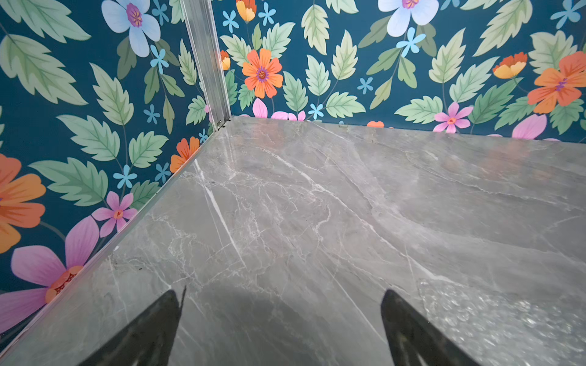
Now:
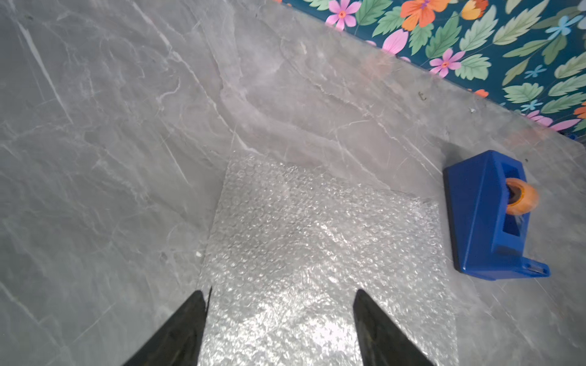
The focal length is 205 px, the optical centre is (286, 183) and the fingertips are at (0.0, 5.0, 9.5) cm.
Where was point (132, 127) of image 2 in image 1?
[298, 264]
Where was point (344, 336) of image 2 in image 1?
out of view
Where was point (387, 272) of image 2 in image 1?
out of view
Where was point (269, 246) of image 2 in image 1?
out of view
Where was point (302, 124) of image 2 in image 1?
[487, 235]
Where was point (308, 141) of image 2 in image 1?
[513, 256]
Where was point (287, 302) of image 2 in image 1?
out of view
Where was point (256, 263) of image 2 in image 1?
out of view
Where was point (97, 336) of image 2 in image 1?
out of view
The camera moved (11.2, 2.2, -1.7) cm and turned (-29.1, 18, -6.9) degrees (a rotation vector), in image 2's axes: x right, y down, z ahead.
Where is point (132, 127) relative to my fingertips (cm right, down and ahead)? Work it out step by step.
Same point in image 1: (298, 264)
Lens distortion: small
With the camera's turn undone = (298, 264) rotated by (29.1, -18, 6.9) degrees = (229, 153)
Shift in x = 229 − 132 = 97 px
Pixels from centre = 229 − 286 = -57 px
Depth = (focal length × move right − pixels from centre × move ahead) ÷ shift = (205 × 11.2 − (-57) × (-1.7)) ÷ 97 = (2296 − 96.9) ÷ 97 = 2199.1 ÷ 97 = 22.7 cm
Right of the camera ≈ -17.1 cm
Down from the camera ≈ -5.9 cm
Offset = (right, down, depth) − fingertips = (-17.1, -5.9, 22.7) − (0.0, 5.0, 9.5) = (-17.1, -10.9, 13.2) cm
Would closing now pinch that exact spot? no
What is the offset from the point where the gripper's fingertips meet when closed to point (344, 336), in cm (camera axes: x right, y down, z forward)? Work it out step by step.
Same point in image 1: out of view, so can't triangulate
Depth by eye ≈ 20.9 cm
Right of the camera ≈ 5.9 cm
Down from the camera ≈ 14.6 cm
Offset = (right, down, depth) − fingertips = (5.9, 14.6, 20.9) − (0.0, 5.0, 9.5) = (5.9, 9.6, 11.4) cm
Would closing now pinch that exact spot? no
